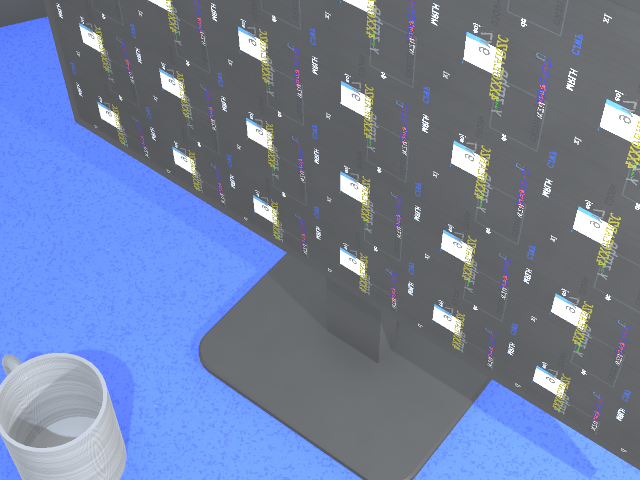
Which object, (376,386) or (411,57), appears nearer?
(411,57)

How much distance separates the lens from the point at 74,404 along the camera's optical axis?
90.9cm

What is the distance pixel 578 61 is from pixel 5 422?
0.515 m

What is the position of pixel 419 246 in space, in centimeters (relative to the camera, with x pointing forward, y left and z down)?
(77.2, -6.9, 0.4)

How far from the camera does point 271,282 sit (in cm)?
100.0

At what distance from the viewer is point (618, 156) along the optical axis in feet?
1.952

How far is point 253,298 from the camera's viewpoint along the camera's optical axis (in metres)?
0.989

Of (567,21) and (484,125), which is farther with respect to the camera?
(484,125)

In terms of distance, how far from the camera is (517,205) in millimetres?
675

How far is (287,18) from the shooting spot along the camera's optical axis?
2.298ft

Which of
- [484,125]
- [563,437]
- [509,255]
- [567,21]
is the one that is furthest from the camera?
[563,437]

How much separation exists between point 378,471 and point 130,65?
37.2 centimetres

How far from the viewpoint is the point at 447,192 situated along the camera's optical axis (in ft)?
2.335

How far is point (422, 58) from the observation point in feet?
2.113

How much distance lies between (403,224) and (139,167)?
413 mm

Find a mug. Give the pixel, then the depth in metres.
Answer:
(58, 416), 0.917 metres

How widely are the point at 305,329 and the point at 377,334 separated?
0.265ft

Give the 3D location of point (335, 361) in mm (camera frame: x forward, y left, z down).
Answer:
(948, -13, 103)
